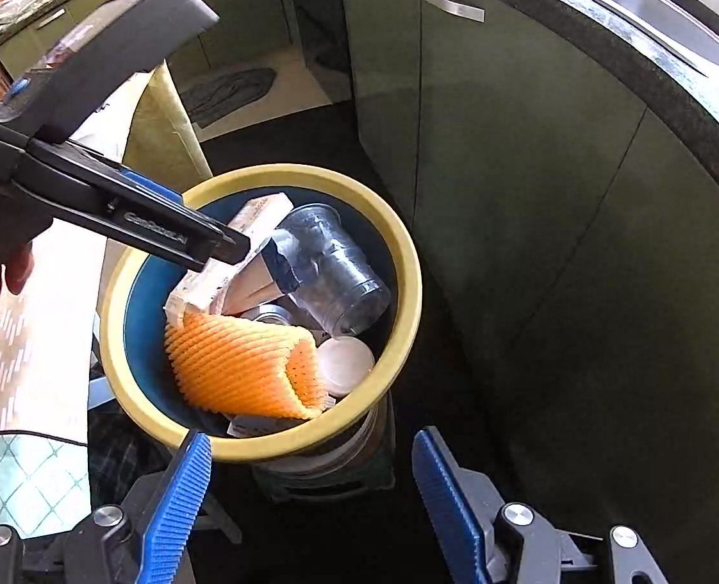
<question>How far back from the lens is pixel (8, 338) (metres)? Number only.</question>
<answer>0.192</answer>
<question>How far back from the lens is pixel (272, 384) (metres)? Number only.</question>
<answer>0.203</answer>
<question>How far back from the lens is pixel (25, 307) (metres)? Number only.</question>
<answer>0.204</answer>
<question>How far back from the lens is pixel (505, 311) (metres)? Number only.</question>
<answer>0.615</answer>
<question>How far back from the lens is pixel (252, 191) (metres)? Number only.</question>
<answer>0.316</answer>
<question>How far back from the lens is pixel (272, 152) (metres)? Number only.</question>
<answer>1.286</answer>
